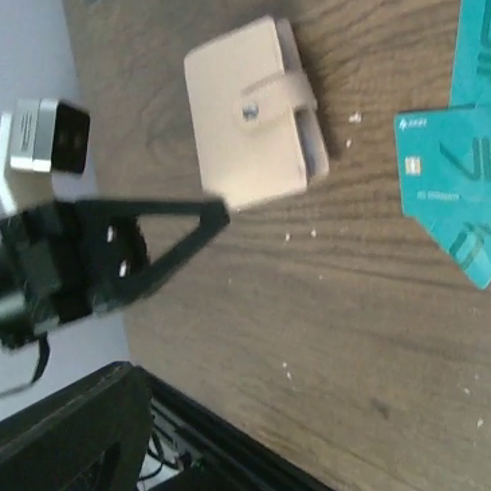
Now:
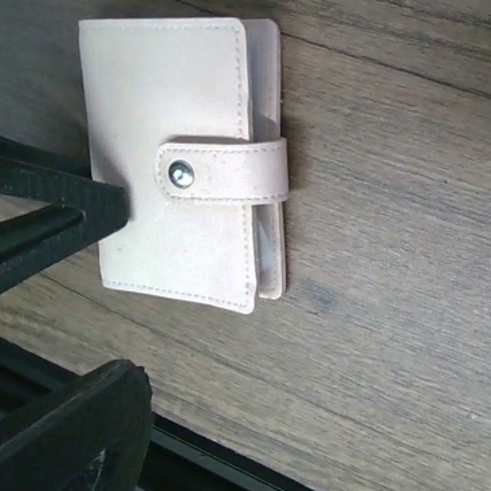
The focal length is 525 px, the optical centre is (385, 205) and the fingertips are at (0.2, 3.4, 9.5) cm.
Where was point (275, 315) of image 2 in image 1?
[367, 422]
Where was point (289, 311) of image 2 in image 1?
[372, 419]
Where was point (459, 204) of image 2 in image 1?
[418, 343]
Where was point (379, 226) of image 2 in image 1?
[391, 361]
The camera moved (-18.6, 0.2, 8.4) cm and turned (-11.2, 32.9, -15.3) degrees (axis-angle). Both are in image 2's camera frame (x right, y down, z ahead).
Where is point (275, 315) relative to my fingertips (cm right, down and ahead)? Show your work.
Same point in image 1: (367, 422)
Lens distortion: small
Corrected for the turn = (367, 422) rotated by (11.2, -32.9, 15.3) degrees = (-24, 285)
Disparity in x = -24 - 275 = -299 px
Pixels from centre = -24 - 385 = -409 px
Depth = (focal length * move right - pixels from centre * move ahead) / disparity = (525 * (-18.6) - (-409) * 8.4) / (-299) = (-9765 - (-3435.6)) / (-299) = -6329.4 / (-299) = 21.2 cm
Right of the camera = (x - centre x) * depth / focal length = (275 - 385) * 21.2 / 525 = -4.4 cm
Down from the camera = (y - centre y) * depth / focal length = (315 - 205) * 21.2 / 525 = 4.4 cm
From the fingertips = (right, down, depth) - fingertips = (-4.4, 4.4, 21.2) - (0.2, 3.4, 9.5) = (-4.6, 1.0, 11.7) cm
Between the fingers? no
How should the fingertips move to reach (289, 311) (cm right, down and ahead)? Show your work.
Same point in image 1: (372, 419)
Lens distortion: small
Corrected for the turn = (372, 419) rotated by (11.2, -32.9, 15.3) degrees = (-16, 283)
Disparity in x = -16 - 289 = -305 px
Pixels from centre = -16 - 385 = -401 px
Depth = (focal length * move right - pixels from centre * move ahead) / disparity = (525 * (-18.6) - (-401) * 8.4) / (-305) = (-9765 - (-3368.4)) / (-305) = -6396.6 / (-305) = 21.0 cm
Right of the camera = (x - centre x) * depth / focal length = (289 - 385) * 21.0 / 525 = -3.8 cm
Down from the camera = (y - centre y) * depth / focal length = (311 - 205) * 21.0 / 525 = 4.2 cm
From the fingertips = (right, down, depth) - fingertips = (-3.8, 4.2, 21.0) - (0.2, 3.4, 9.5) = (-4.0, 0.8, 11.5) cm
Between the fingers? no
